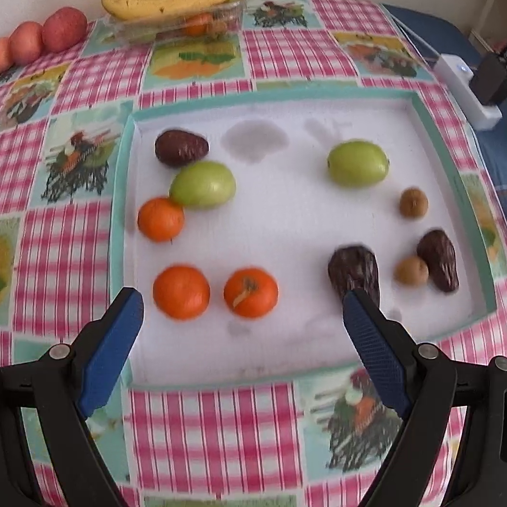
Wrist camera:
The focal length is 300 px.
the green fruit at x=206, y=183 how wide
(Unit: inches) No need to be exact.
2 inches.

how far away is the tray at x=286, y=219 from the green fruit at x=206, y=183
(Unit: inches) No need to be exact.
3 inches.

